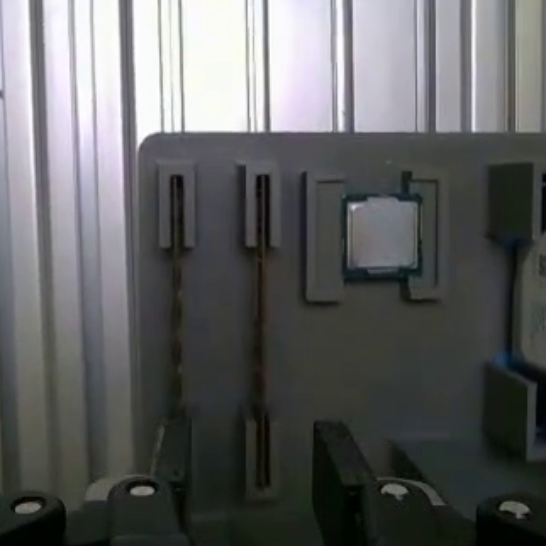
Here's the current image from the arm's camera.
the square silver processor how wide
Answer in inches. 1.3
